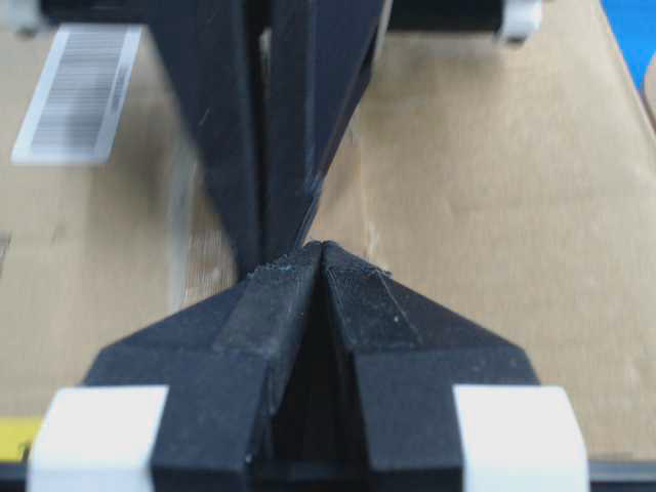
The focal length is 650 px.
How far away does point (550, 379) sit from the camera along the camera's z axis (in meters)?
0.155

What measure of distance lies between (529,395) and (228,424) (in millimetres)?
30

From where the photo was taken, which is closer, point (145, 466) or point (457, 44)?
point (145, 466)

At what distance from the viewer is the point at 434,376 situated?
2.72 inches

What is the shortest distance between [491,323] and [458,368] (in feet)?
0.316

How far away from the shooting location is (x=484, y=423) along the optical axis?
0.063 metres

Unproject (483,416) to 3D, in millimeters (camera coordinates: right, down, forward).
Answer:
(16, 17, 64)

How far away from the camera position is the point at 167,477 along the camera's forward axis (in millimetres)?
59

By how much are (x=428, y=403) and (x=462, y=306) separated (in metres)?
0.102

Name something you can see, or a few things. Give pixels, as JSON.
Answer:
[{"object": "smoother tan strip", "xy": [343, 195]}]

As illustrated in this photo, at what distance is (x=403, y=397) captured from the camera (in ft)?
0.218

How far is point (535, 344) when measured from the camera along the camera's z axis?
0.523 feet

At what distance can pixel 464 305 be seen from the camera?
0.165 metres

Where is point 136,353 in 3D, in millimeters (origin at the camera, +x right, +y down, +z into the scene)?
(-20, 12, 72)

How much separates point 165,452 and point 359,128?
148 mm

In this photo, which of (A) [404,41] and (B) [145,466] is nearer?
(B) [145,466]

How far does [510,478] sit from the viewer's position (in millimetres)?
59
